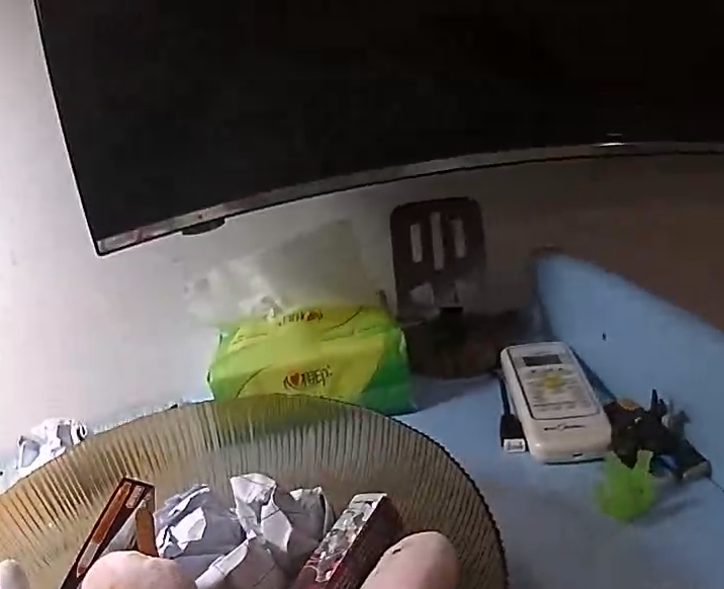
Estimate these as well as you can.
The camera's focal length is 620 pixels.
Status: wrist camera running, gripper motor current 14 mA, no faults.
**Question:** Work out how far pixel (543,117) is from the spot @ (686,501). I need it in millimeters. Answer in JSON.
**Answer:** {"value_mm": 252}

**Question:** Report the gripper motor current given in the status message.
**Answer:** 14 mA

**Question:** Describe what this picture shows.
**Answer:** A ribbed see-through bowl holding crumpled paper and small boxes sits in front of a green and yellow packet, a white remote and other small items on a blue surface, with a dark screen above.

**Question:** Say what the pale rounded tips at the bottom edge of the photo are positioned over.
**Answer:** a ribbed, see-through bowl

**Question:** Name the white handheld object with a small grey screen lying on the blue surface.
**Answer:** a remote control

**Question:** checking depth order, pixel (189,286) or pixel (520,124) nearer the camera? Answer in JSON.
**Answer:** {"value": "pixel (520,124)"}

